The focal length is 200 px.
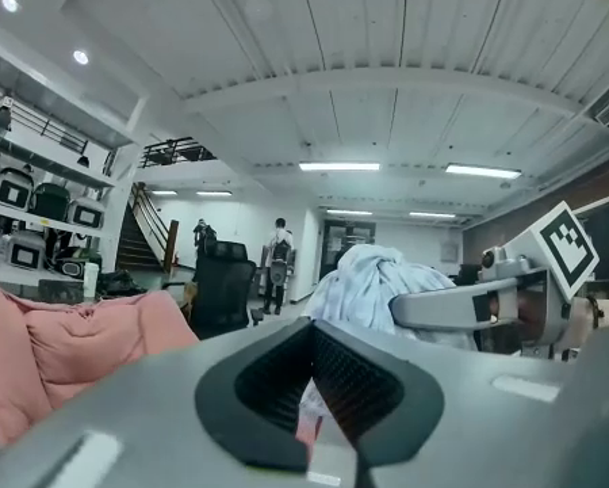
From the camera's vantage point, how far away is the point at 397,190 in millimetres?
4370

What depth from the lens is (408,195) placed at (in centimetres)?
459.8

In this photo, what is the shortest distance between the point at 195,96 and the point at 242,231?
10.951ft

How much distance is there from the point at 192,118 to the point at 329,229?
400.2cm

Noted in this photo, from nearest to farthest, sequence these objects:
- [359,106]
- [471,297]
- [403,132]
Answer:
[471,297] < [359,106] < [403,132]

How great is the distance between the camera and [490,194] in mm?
3621

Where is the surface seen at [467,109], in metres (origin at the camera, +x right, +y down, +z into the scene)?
(1.964, -1.574, 1.723)

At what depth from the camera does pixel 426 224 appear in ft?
16.318

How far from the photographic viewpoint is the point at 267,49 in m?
1.445

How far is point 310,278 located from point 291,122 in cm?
397.8

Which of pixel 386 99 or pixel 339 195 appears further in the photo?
pixel 339 195

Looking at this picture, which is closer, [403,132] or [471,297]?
[471,297]

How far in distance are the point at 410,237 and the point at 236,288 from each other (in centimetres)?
478.1

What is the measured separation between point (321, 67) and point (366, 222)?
4104mm

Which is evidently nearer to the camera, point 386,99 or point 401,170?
point 386,99

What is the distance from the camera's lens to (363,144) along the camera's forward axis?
9.630ft

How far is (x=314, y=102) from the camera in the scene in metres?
2.169

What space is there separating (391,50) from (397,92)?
55.8cm

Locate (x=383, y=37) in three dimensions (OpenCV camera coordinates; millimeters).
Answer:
(685, -1780, 1185)

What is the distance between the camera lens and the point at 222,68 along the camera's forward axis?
1.703 metres

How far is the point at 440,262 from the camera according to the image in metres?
4.894

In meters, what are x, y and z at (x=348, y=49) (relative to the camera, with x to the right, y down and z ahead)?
(0.401, -1.790, 1.382)

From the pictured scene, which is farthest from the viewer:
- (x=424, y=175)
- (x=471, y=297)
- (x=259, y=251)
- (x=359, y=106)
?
(x=259, y=251)
